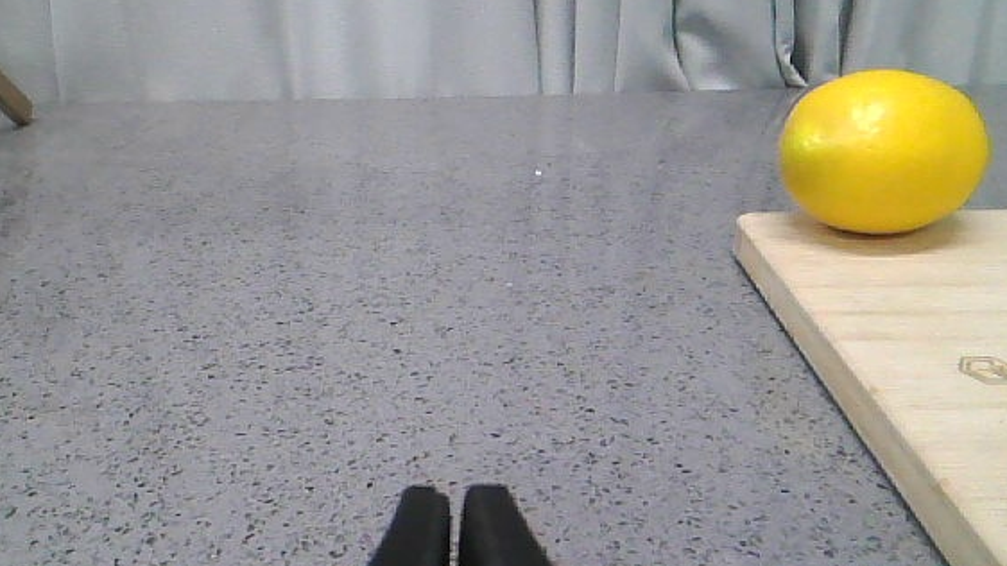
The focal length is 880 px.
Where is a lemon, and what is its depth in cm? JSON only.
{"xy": [884, 151], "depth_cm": 32.5}
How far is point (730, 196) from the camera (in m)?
0.473
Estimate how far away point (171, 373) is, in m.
0.316
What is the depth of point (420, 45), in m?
0.691
